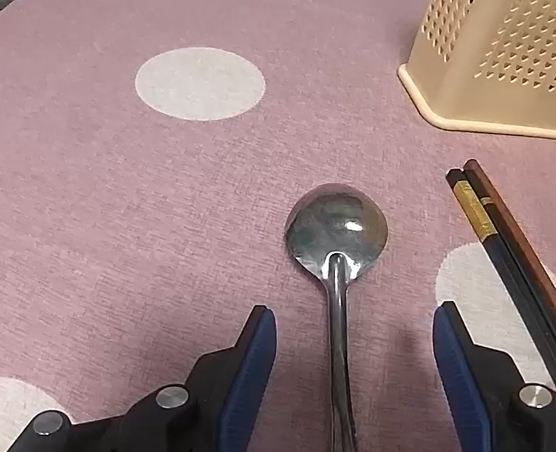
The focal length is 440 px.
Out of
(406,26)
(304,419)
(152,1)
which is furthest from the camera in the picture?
(406,26)

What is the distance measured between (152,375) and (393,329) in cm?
8.3

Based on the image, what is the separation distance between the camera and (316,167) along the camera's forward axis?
19.3 centimetres

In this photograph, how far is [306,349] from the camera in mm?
140

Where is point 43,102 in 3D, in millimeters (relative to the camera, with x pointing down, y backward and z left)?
(-60, -197, 124)

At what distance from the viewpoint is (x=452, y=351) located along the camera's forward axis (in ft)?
0.31

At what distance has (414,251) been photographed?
17.1cm

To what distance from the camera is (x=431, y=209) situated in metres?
0.19

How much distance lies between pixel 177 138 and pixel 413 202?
4.35 inches

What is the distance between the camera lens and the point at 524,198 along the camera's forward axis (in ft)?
0.66

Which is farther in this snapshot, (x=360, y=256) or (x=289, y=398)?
(x=360, y=256)

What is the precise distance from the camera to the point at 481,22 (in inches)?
6.96

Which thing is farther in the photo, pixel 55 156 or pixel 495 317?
pixel 55 156

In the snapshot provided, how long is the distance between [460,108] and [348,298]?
135 mm

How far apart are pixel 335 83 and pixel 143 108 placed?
0.355 ft

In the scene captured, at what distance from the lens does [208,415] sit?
79 mm

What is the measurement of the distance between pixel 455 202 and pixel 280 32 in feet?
0.53

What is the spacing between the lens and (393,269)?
0.17 m

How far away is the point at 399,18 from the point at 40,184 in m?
0.29

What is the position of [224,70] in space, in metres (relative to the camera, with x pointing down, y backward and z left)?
(-0.085, -0.232, 0.031)

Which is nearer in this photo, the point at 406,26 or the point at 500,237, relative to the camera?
the point at 500,237

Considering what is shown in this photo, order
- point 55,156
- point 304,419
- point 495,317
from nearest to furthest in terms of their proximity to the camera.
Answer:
point 304,419
point 495,317
point 55,156

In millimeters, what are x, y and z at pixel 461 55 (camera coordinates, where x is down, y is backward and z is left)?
(-87, -196, -91)
